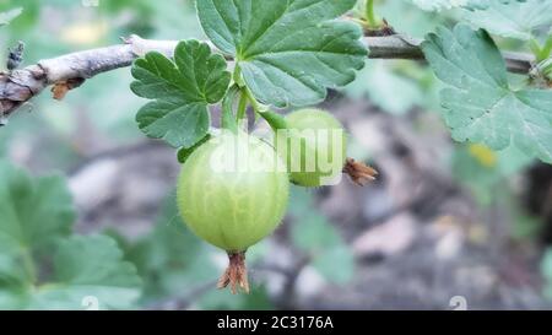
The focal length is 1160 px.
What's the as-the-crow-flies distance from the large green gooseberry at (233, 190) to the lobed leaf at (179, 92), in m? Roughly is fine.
0.02 m

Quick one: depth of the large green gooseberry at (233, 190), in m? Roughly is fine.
0.16 m

